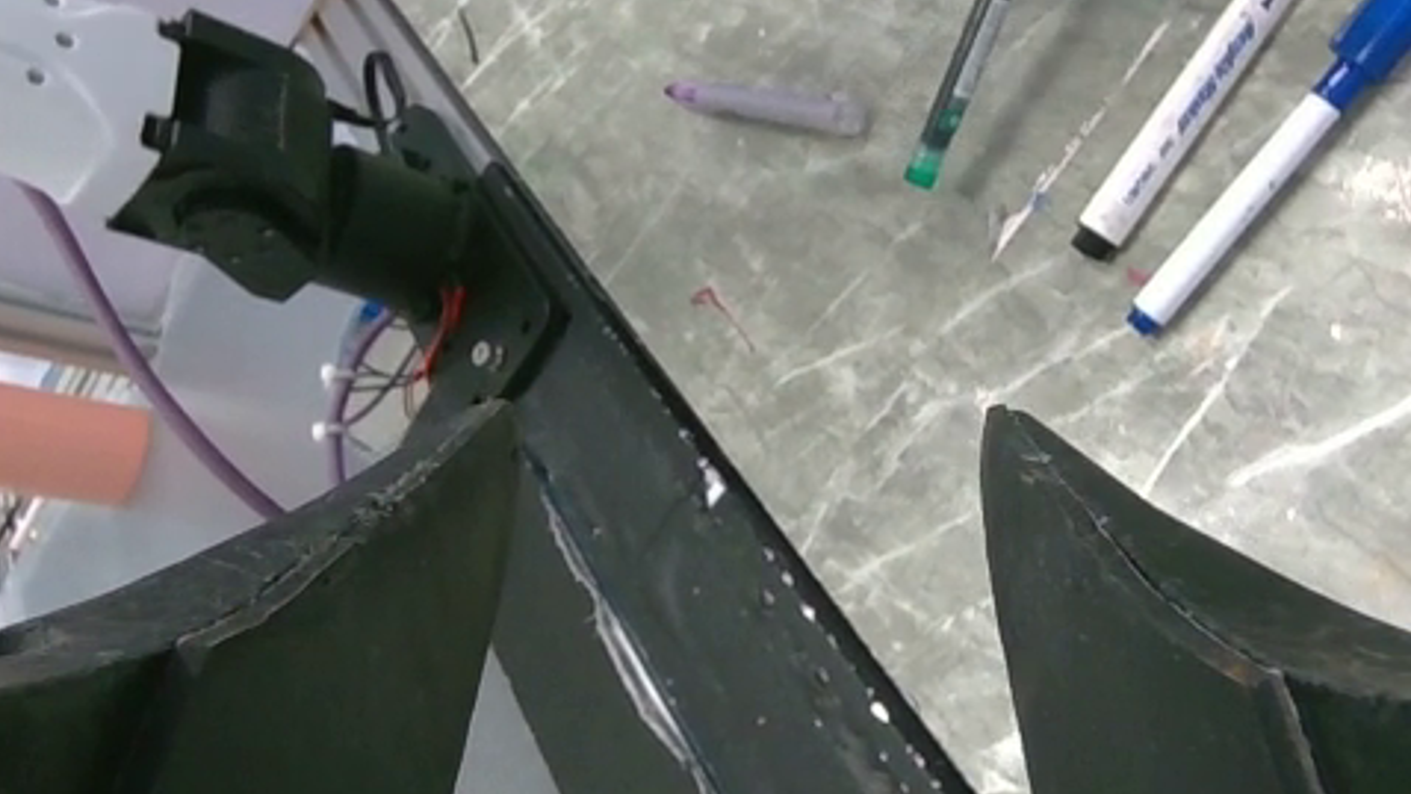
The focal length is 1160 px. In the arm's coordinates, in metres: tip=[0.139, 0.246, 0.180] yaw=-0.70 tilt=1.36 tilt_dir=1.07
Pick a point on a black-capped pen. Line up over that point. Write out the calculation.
Black-capped pen: pixel (1229, 63)
Going straight down, the gripper lands at: (1267, 592)
Offset right in the picture: about 0.016 m (as if seen from straight overhead; perspective puts the point's pixel left of the landing spot)
Offset up in the picture: about 0.132 m
Picture right, in the arm's axes = (cos(yaw), sin(yaw)) = (cos(-0.70), sin(-0.70)) = (0.765, -0.644)
Picture up, in the arm's axes = (-sin(yaw), cos(yaw)) = (0.644, 0.765)
Move = offset right * picture right + offset up * picture up = 0.016 * (0.765, -0.644) + 0.132 * (0.644, 0.765) = (0.097, 0.091) m
Goal = tip + move = (0.139, 0.246) + (0.097, 0.091) = (0.236, 0.337) m
Distance to move = sqrt(0.097^2 + 0.091^2) = 0.133 m
Lined up before the move (within 0.02 m)? 0.133 >= 0.02, so no
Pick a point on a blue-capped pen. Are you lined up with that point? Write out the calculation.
Blue-capped pen: pixel (1294, 137)
Going straight down, the gripper lands at: (1267, 592)
Offset right in the picture: about 0.027 m
Offset up in the picture: about 0.104 m
Picture right, in the arm's axes = (cos(yaw), sin(yaw)) = (cos(-0.70), sin(-0.70)) = (0.765, -0.644)
Picture up, in the arm's axes = (-sin(yaw), cos(yaw)) = (0.644, 0.765)
Move = offset right * picture right + offset up * picture up = 0.027 * (0.765, -0.644) + 0.104 * (0.644, 0.765) = (0.088, 0.062) m
Goal = tip + move = (0.139, 0.246) + (0.088, 0.062) = (0.227, 0.308) m
Distance to move = sqrt(0.088^2 + 0.062^2) = 0.108 m
Lined up (within 0.02 m)? 0.108 >= 0.02, so no
